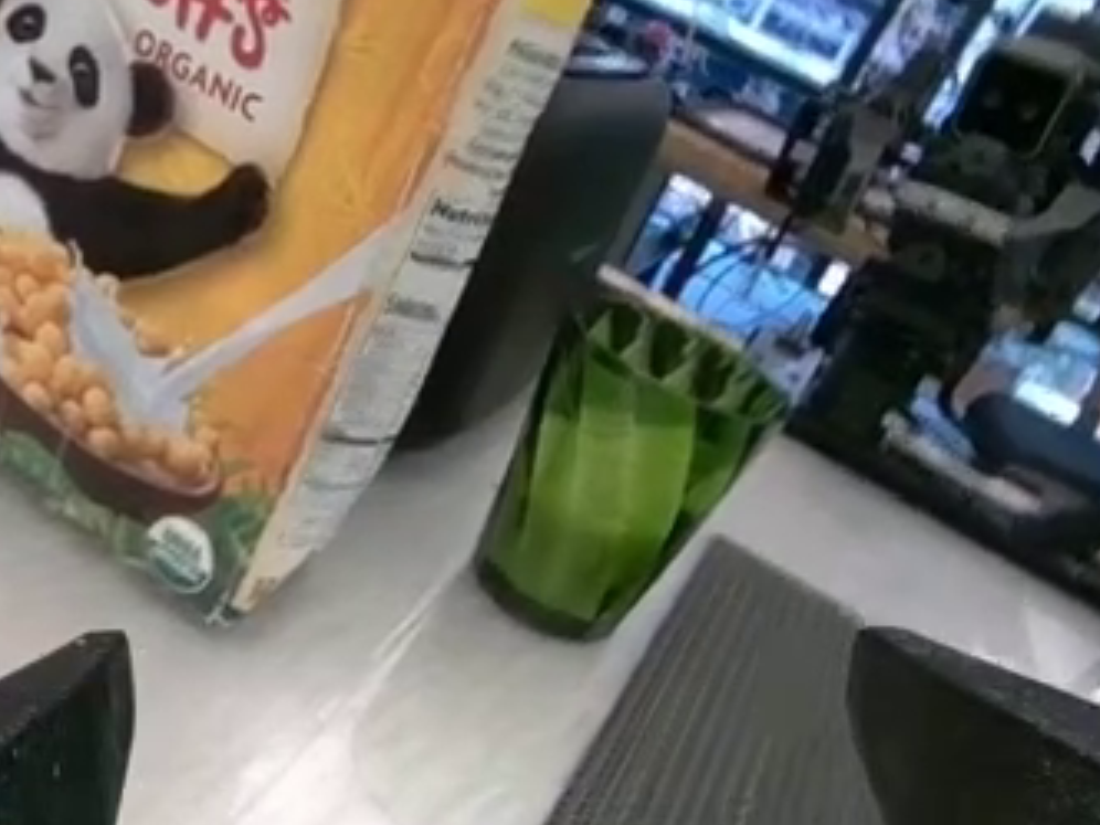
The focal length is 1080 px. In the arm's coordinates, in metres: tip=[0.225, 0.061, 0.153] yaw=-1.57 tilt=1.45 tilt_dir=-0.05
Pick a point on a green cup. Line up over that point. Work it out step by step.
Green cup: at (657, 415)
Where the gripper would land: below the picture
Gap right in the picture ≈ 0.102 m
Gap up in the picture ≈ 0.254 m
Picture right, in the arm's axes = (cos(yaw), sin(yaw)) = (cos(-1.57), sin(-1.57)) = (0.001, -1.000)
Picture up, in the arm's axes = (-sin(yaw), cos(yaw)) = (1.000, 0.001)
Move = gap right * picture right + gap up * picture up = 0.102 * (0.001, -1.000) + 0.254 * (1.000, 0.001) = (0.254, -0.102) m
New position = tip + move = (0.225, 0.061) + (0.254, -0.102) = (0.479, -0.041) m
Distance to move = sqrt(0.254^2 + (-0.102)^2) = 0.274 m
Lined up before moving (within 0.02 m)? 0.274 >= 0.02, so no
